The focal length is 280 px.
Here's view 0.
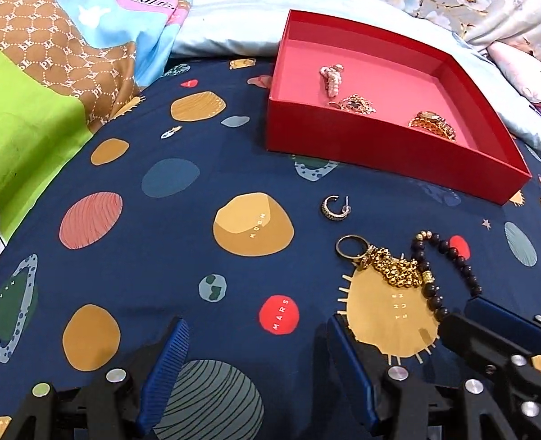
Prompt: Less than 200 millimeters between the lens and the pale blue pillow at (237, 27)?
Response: No

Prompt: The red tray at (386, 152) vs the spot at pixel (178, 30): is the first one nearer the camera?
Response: Yes

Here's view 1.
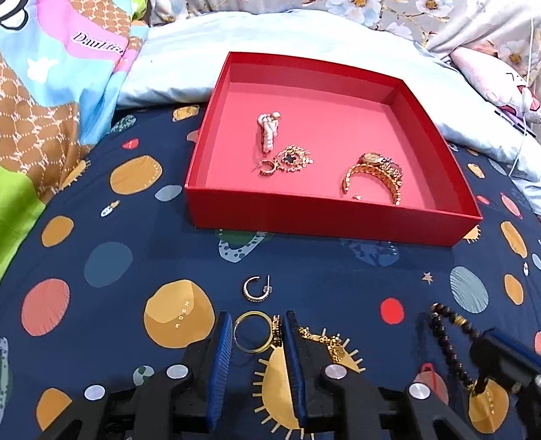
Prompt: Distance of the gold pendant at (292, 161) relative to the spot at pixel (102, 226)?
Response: 183 millimeters

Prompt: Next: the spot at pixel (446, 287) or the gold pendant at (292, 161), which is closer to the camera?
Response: The spot at pixel (446, 287)

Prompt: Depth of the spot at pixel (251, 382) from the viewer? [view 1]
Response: 138 millimeters

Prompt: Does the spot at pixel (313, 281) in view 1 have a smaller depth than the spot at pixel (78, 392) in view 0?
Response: No

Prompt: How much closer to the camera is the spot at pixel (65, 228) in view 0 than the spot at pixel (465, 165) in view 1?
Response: 203 millimeters

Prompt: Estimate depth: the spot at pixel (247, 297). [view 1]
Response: 175 millimeters

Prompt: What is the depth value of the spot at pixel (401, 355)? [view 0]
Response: 118 millimeters

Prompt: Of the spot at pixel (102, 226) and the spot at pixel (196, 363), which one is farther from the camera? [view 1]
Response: The spot at pixel (102, 226)

